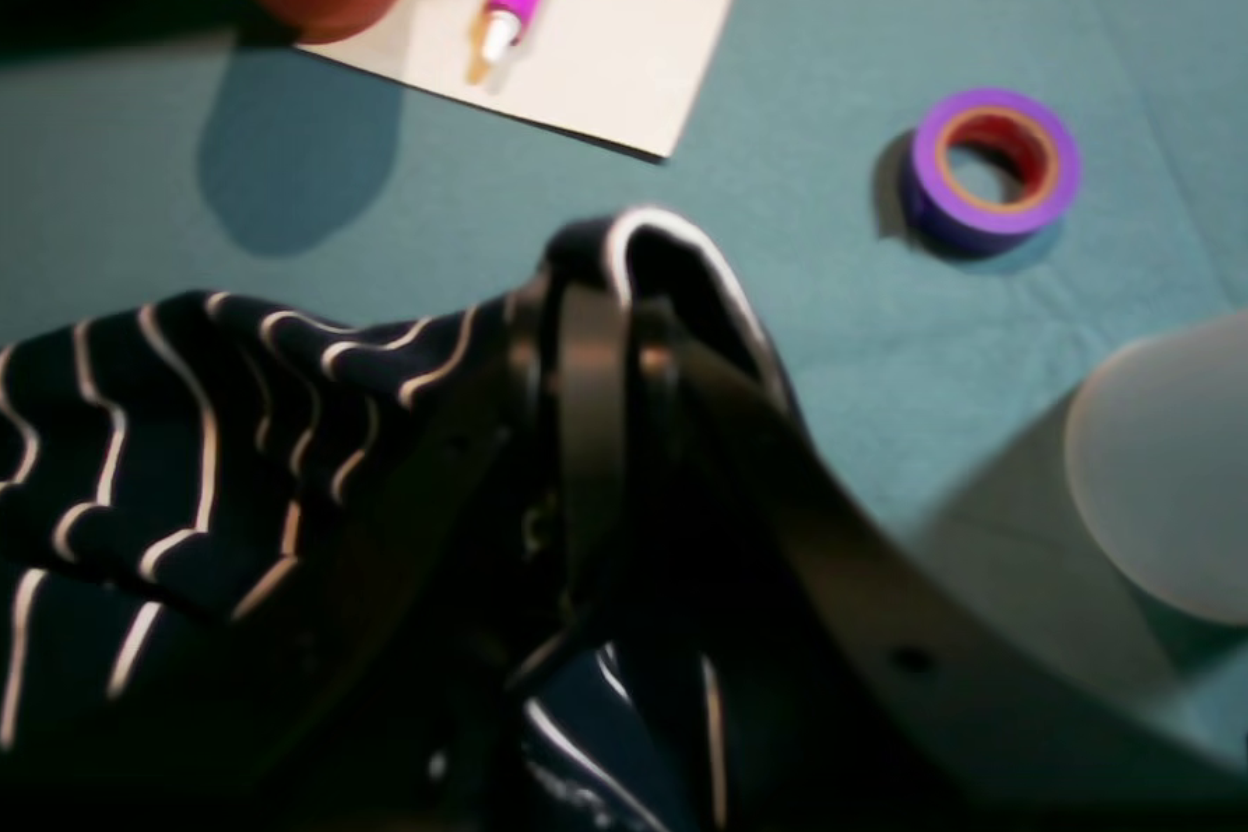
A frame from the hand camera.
Input: Before I do anything, I need to know how wide the purple tape roll at pixel (992, 120) is. In cm, please. No need to be exact.
Output: 5
Input: Give me the range from the camera to the purple tape roll at pixel (992, 120). In cm, please. No need to be exact.
Output: 24
